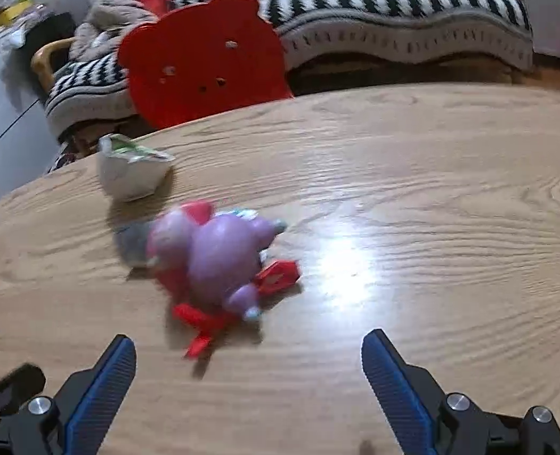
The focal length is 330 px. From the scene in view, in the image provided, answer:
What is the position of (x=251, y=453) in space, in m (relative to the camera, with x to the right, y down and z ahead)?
(-0.012, 0.111, 0.133)

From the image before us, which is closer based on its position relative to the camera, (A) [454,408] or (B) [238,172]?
(A) [454,408]

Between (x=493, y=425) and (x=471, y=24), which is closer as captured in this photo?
(x=493, y=425)

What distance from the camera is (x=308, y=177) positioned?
26.3 cm

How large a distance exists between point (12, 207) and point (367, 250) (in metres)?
0.519

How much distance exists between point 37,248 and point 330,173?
321 mm

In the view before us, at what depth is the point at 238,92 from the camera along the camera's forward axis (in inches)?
26.01

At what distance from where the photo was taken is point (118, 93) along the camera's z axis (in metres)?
0.844

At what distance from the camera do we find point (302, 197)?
249 mm

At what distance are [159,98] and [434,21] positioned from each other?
71.6 cm

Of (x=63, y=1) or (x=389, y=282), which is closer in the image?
(x=389, y=282)

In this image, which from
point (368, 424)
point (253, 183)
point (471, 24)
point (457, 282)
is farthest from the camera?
point (471, 24)

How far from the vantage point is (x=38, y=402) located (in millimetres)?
58

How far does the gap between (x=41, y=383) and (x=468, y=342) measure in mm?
223

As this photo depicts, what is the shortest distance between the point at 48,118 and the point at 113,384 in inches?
47.50

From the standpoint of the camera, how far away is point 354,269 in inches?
7.72

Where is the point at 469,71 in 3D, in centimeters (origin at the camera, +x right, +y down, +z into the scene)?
(56.0, -45.9, 75.9)

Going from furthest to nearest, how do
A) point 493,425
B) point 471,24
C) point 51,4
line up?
point 51,4, point 471,24, point 493,425

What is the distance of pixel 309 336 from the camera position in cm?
17.3

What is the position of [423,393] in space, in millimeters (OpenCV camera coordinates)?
(41, 45, 76)

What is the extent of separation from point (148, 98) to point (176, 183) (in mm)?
398

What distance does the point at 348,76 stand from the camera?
2.689ft

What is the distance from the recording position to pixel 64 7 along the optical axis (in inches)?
45.39
